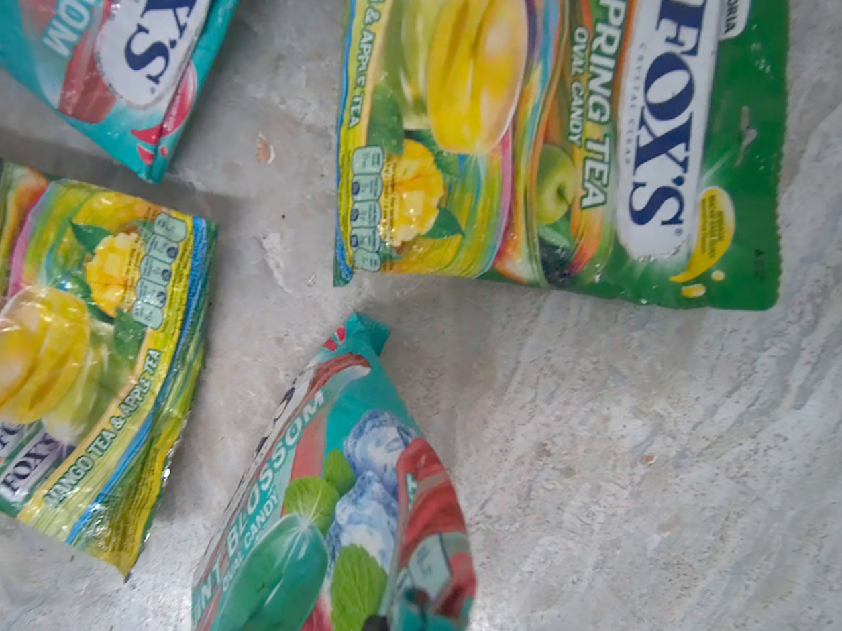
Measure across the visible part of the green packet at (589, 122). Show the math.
Real size ≈ 16.2 cm
Edges: (341, 113), (783, 130)
Size in pixels = √((783 - 341)² + (130 - 113)²) = 442 px
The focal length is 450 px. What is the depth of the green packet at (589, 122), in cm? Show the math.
Distance from the camera = focal length · real size / size in pixels = 450 · 16.2 / 442 = 16.5 cm
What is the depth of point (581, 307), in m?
0.188
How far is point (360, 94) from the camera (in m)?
0.159
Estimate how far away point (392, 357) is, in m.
0.192
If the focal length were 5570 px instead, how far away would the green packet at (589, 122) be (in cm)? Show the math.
Distance from the camera = focal length · real size / size in pixels = 5570 · 16.2 / 442 = 204.1 cm
